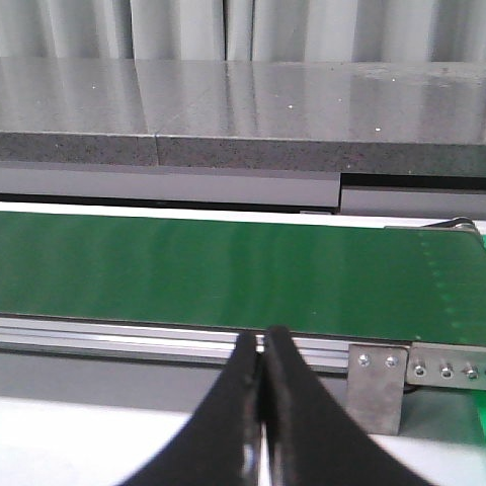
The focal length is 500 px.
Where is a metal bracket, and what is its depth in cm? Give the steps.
Pixel: (377, 367)
Endpoints: (347, 386), (402, 391)
Size in the image = √((402 - 347)² + (391 - 386)²) = 55 px
Physical size ≈ 3.2 cm
Depth = focal length × physical size / size in the image = 500 × 3.2 / 55 = 29.1 cm
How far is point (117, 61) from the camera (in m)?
1.125
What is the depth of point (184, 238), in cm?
41.5
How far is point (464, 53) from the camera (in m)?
1.125
